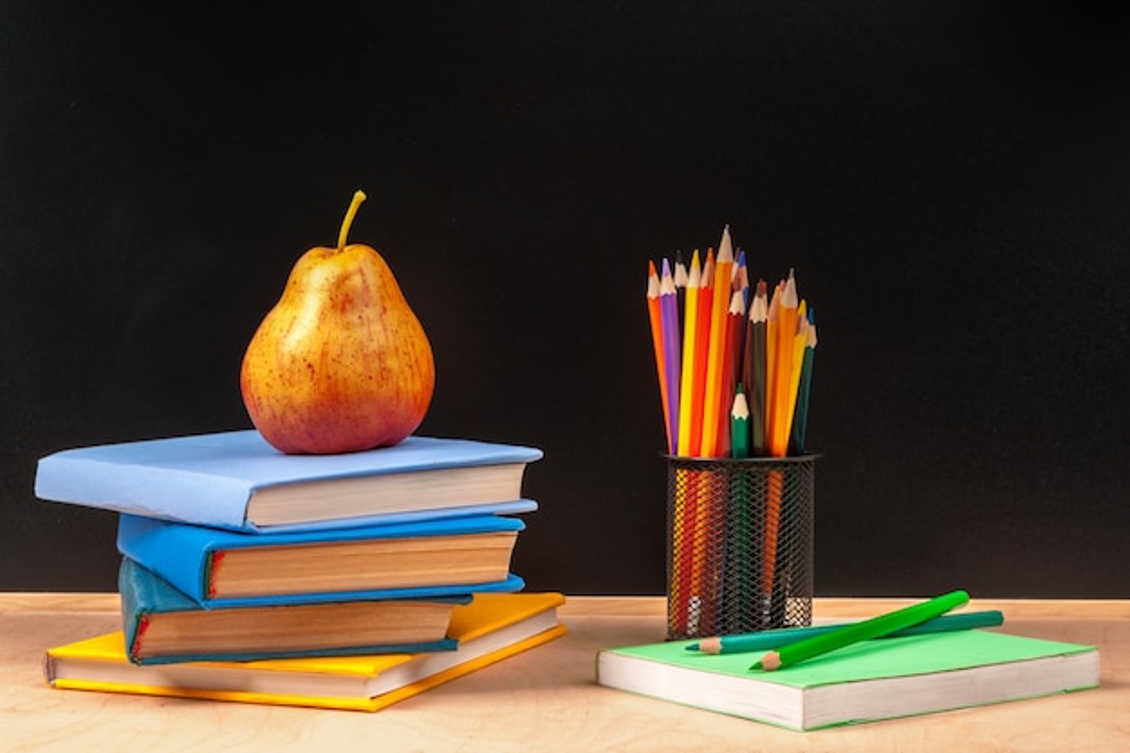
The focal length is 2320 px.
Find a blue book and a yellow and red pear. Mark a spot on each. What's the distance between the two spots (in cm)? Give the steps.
Blue book: pixel (286, 481), depth ≈ 104.7 cm
Yellow and red pear: pixel (338, 356), depth ≈ 112.8 cm
Offset across the image ≈ 5.9 cm
Depth offset = 112.8 - 104.7 = 8.1 cm
Total distance = sqrt(offset across the image^2 + depth offset^2) = sqrt(5.9^2 + 8.1^2) = 10.0 cm
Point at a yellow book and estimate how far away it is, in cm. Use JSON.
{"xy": [318, 676], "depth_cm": 105.4}
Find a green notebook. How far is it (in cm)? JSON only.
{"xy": [856, 678], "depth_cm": 101.5}
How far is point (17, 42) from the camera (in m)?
1.306
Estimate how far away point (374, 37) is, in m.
1.301
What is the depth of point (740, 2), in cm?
129.0
